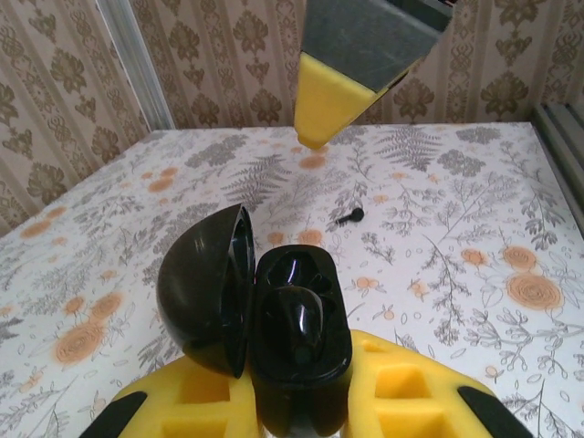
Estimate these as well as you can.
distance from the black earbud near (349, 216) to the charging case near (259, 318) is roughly 34.0 cm
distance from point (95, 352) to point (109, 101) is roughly 54.0 cm
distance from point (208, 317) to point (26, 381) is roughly 34.2 cm
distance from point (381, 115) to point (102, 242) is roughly 50.4 cm
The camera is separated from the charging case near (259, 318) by 7.3 cm.
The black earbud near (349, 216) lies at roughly 40.5 cm from the camera.
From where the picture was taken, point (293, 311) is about 6.5 cm away.
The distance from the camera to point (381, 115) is 65.4 cm.
